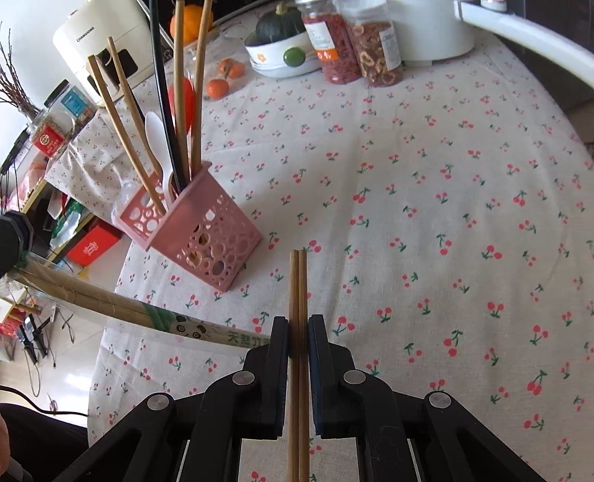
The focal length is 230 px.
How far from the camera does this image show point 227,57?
0.410 meters

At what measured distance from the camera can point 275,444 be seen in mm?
168

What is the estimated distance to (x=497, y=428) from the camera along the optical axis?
0.377ft

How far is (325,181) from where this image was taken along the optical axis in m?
0.269

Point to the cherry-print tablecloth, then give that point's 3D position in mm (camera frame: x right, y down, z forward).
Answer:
(427, 223), at (108, -22, 210)

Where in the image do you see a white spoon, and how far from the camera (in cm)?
(158,137), 18.5 cm

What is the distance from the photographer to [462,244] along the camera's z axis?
0.622ft

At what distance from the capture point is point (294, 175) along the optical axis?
0.287m

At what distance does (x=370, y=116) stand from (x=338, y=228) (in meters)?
0.159

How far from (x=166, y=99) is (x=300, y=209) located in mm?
163

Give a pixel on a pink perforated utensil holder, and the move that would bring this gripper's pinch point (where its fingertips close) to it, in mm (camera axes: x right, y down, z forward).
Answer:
(201, 230), offset (-76, -51, 72)

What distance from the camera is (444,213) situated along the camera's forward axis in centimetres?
20.8

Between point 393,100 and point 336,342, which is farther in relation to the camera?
point 393,100

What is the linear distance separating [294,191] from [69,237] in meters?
0.876

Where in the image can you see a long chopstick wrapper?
[178, 324]

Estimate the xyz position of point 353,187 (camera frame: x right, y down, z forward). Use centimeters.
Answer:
(5.4, -6.0, 25.4)

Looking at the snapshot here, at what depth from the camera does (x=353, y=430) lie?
64 millimetres

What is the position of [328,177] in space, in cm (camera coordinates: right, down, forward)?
(3.1, -7.3, 27.0)

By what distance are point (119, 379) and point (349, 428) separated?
302 millimetres

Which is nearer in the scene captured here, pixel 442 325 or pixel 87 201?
pixel 442 325

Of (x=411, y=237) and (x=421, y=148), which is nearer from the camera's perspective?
(x=411, y=237)
